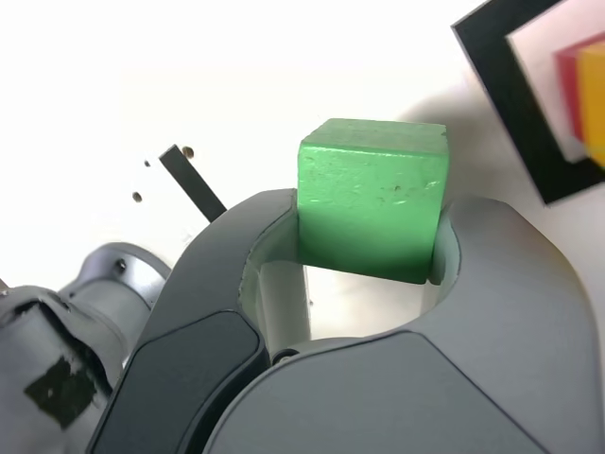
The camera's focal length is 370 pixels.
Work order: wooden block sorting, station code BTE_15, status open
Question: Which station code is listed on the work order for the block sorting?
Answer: BTE_15

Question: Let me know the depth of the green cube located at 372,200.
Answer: Approximately 9.6 centimeters

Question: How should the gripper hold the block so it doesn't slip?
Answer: Squeeze it firmly on opposite sides

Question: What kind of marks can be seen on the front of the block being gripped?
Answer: Small dents and scuffs

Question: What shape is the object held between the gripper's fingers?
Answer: It is shaped like a cube, with flat faces and straight edges.

